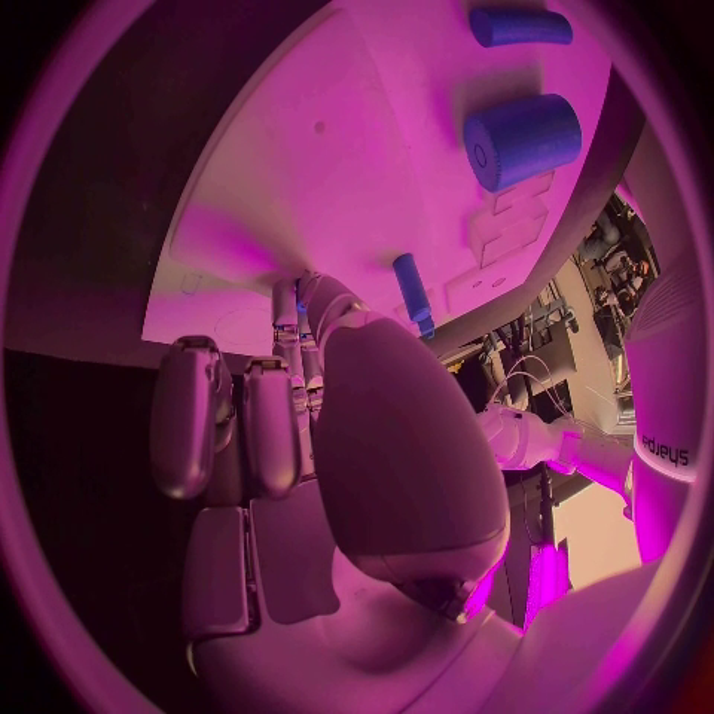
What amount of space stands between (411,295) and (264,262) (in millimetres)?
96

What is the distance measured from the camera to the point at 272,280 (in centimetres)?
12.5

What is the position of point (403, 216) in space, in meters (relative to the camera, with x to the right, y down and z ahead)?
(0.034, -0.073, 0.117)

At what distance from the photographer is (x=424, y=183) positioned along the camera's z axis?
0.10 meters

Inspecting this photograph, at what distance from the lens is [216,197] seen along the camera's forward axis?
2.68 inches

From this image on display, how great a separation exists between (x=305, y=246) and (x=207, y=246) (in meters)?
0.06

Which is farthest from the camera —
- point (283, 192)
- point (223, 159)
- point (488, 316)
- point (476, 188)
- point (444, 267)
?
point (488, 316)

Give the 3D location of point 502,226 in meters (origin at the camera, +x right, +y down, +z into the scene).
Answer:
(0.116, -0.080, 0.117)

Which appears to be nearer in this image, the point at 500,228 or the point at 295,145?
the point at 295,145

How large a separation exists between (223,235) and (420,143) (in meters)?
0.11

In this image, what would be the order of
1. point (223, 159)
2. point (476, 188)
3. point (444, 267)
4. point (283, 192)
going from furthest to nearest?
point (444, 267) > point (476, 188) > point (283, 192) > point (223, 159)

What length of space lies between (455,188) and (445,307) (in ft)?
0.61

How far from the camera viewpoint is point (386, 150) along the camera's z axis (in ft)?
0.25

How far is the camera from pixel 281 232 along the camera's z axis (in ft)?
0.33

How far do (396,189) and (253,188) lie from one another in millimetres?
76

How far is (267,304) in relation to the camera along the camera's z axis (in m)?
0.16

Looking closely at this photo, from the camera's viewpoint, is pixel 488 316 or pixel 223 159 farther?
pixel 488 316

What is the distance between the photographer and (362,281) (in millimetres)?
163

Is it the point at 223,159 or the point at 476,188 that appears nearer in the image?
the point at 223,159

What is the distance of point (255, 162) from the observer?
2.53 inches

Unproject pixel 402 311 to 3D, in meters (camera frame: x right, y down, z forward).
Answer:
(0.063, -0.044, 0.240)

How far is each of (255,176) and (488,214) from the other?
0.15 meters

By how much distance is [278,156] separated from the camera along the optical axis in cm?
6.7
